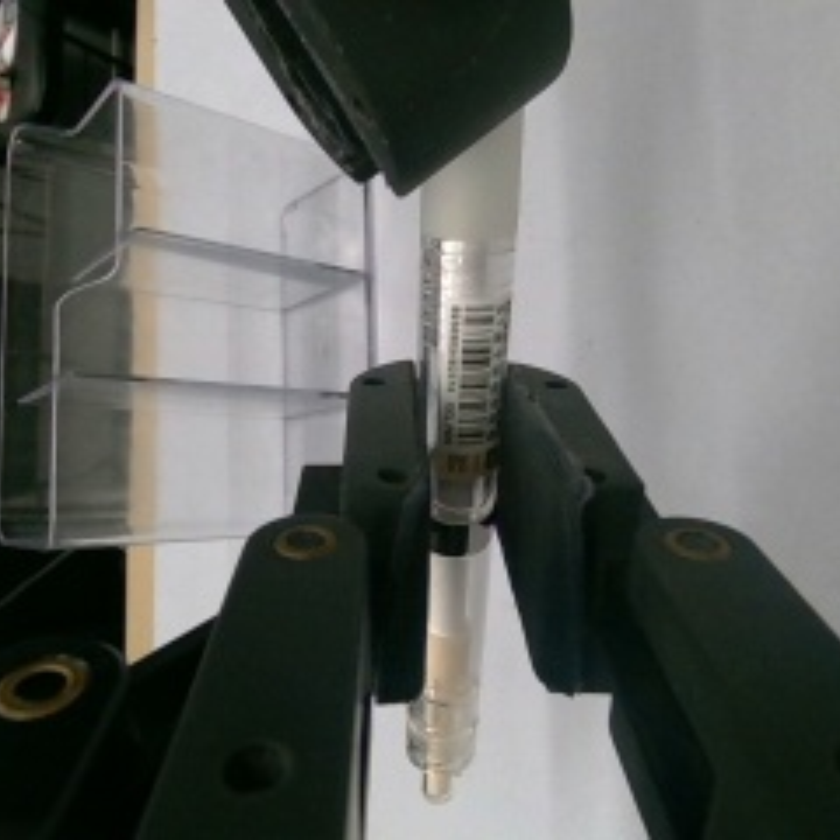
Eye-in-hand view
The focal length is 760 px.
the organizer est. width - 114mm.
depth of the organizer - 211mm.
